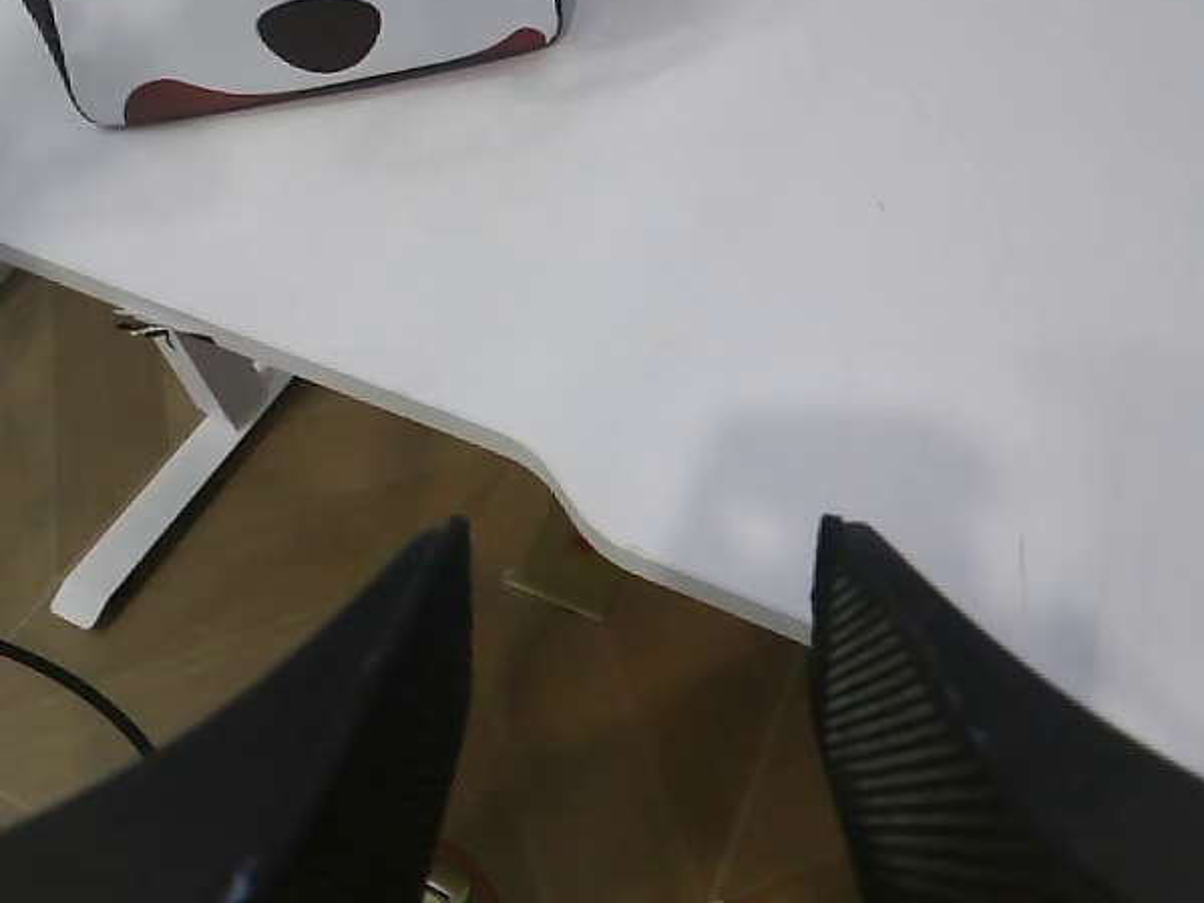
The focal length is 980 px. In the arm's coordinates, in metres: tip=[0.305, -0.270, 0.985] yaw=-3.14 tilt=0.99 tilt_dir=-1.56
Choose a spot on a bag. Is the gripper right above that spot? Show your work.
Bag: pixel (163, 29)
Where the gripper would land: (636, 837)
Offset right in the picture ≈ -0.207 m
Offset up in the picture ≈ 0.330 m
Picture right, in the arm's axes = (cos(yaw), sin(yaw)) = (cos(-3.14), sin(-3.14)) = (-1.000, -0.002)
Picture up, in the arm's axes = (-sin(yaw), cos(yaw)) = (0.002, -1.000)
Move = offset right · picture right + offset up · picture up = -0.207 · (-1.000, -0.002) + 0.330 · (0.002, -1.000) = (0.208, -0.330) m
New position = tip + move = (0.305, -0.270) + (0.208, -0.330) = (0.513, -0.600) m
Distance to move = √(0.208² + (-0.330)²) = 0.390 m
Lined up (within 0.02 m)? 0.390 ≥ 0.02, so no
